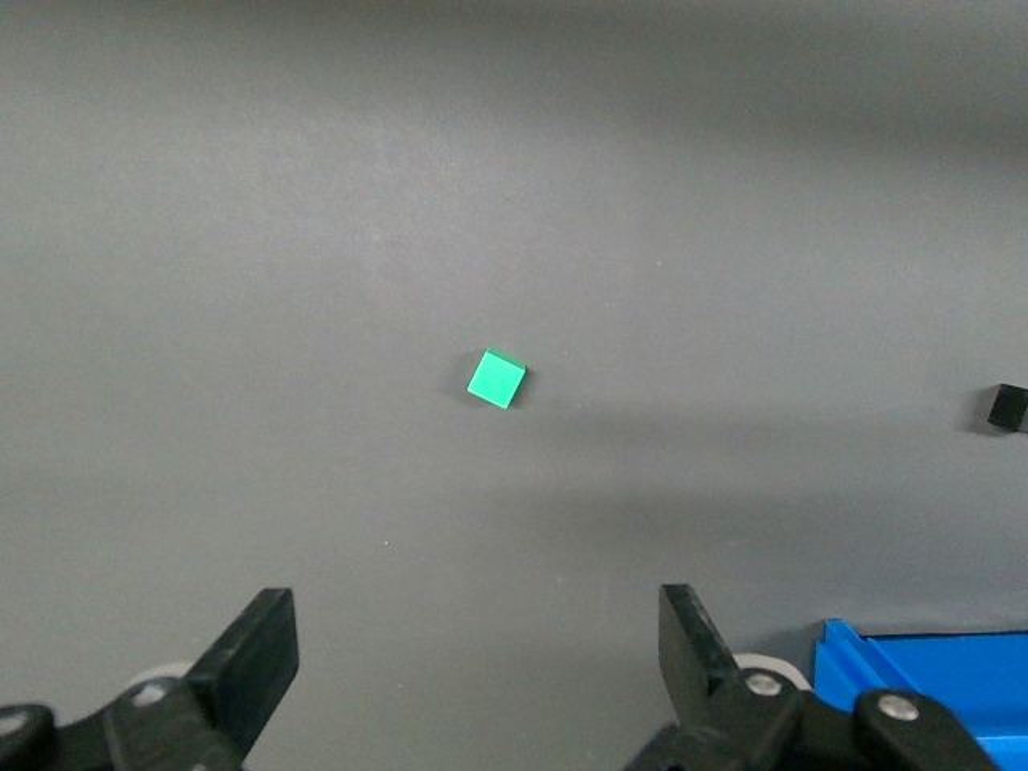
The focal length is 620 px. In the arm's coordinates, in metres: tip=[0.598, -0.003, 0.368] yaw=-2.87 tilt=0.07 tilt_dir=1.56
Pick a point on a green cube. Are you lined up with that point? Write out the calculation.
Green cube: at (497, 379)
Where the gripper would land: (515, 399)
Offset right in the picture ≈ -0.013 m
Offset up in the picture ≈ 0.021 m
Picture right, in the arm's axes = (cos(yaw), sin(yaw)) = (cos(-2.87), sin(-2.87)) = (-0.963, -0.268)
Picture up, in the arm's axes = (-sin(yaw), cos(yaw)) = (0.268, -0.963)
Move = offset right * picture right + offset up * picture up = -0.013 * (-0.963, -0.268) + 0.021 * (0.268, -0.963) = (0.018, -0.017) m
Target = tip + move = (0.598, -0.003) + (0.018, -0.017) = (0.616, -0.020) m
Distance to move = sqrt(0.018^2 + (-0.017)^2) = 0.025 m
Lined up (within 0.02 m)? 0.025 >= 0.02, so no
